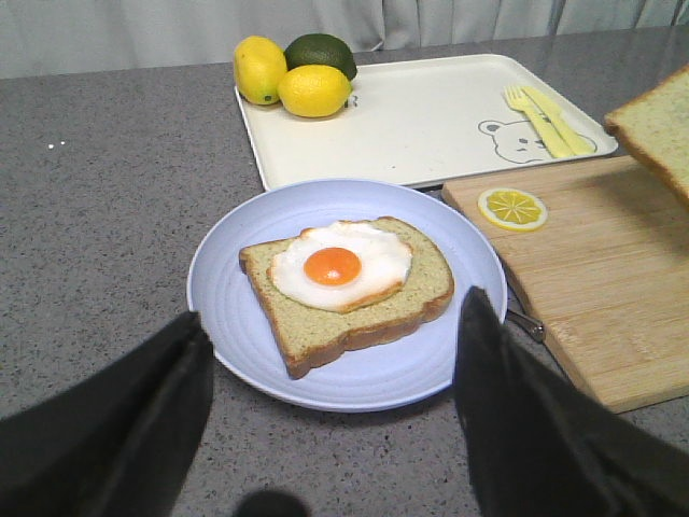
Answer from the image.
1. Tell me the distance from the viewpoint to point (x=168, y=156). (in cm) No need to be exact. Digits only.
54
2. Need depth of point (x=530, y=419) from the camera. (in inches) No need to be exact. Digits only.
3
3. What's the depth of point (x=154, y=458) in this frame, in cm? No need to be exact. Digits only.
8
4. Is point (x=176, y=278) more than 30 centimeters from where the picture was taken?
Yes.
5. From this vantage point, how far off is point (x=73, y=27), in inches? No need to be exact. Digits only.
26
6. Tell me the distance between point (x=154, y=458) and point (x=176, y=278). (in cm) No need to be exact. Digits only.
34
